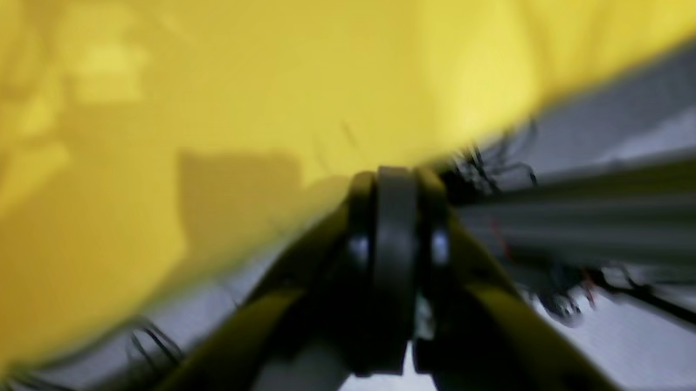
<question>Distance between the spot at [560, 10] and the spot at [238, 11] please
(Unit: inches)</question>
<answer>4.9</answer>
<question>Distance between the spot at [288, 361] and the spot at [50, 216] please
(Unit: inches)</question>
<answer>4.9</answer>
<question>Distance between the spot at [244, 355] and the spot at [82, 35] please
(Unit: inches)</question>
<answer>5.4</answer>
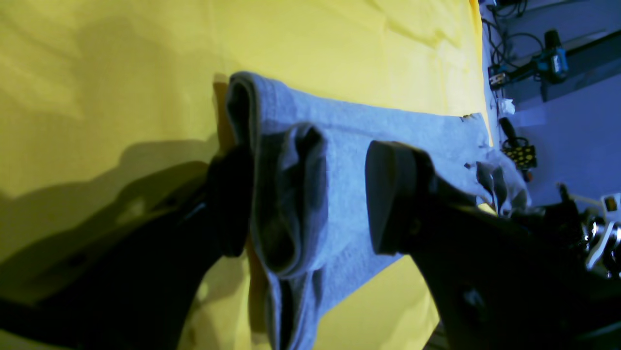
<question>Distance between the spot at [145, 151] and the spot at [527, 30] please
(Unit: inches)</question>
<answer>79.9</answer>
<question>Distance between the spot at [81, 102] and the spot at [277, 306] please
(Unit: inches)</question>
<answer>5.0</answer>
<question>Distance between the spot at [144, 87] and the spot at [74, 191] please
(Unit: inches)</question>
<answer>2.1</answer>
